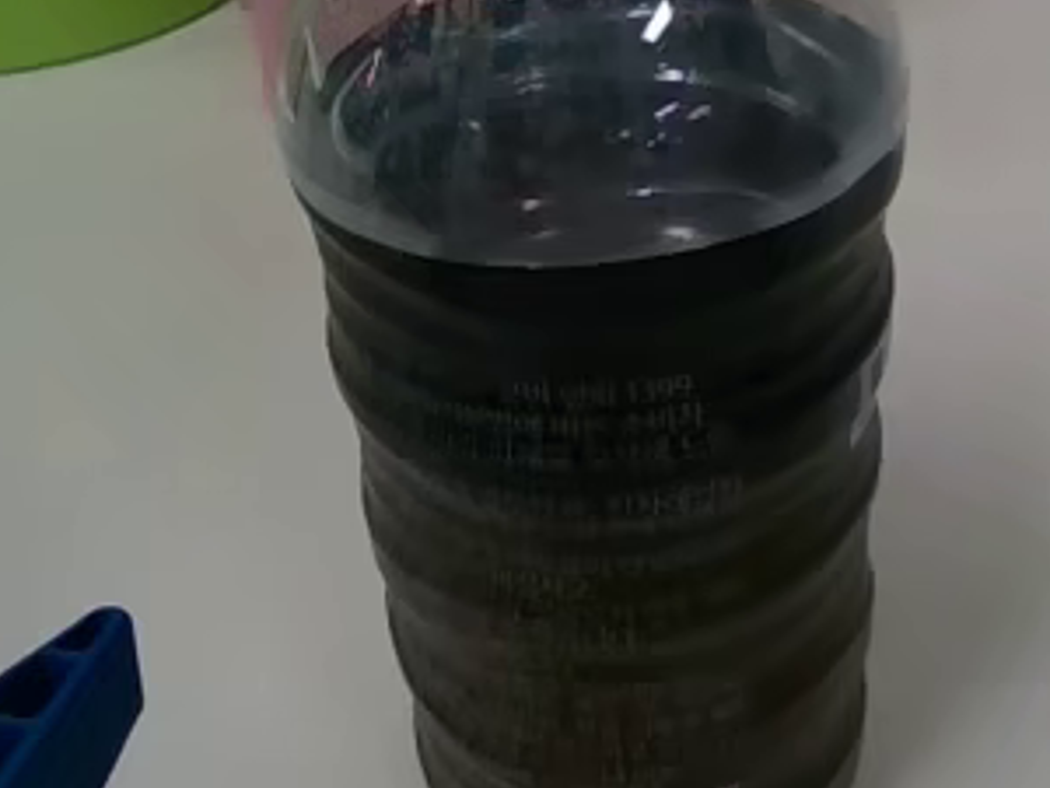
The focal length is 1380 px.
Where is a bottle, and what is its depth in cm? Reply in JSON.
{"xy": [593, 138], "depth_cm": 12.9}
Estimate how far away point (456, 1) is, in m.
0.129
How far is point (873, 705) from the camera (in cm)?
22.6
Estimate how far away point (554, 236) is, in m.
0.130
